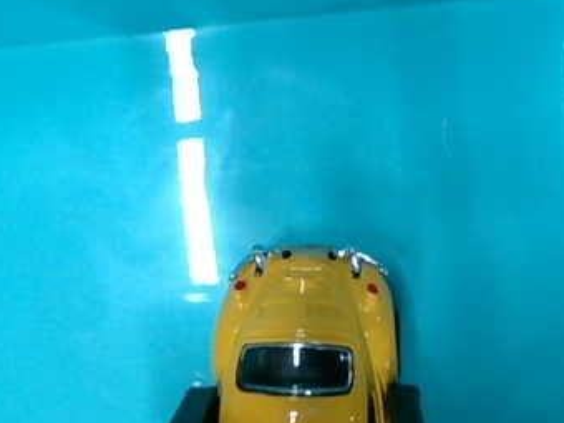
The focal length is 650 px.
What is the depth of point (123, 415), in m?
0.191
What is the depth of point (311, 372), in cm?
13.9
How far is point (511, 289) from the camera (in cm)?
19.5
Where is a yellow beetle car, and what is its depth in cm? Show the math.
Pixel: (304, 337)
Edges: (219, 408), (385, 408)
Apparent span = 385 − 219 = 166 px
Actual span ≈ 3.7 cm
Distance from the camera = focal length × actual span / apparent span = 650 × 3.7 / 166 = 14.5 cm
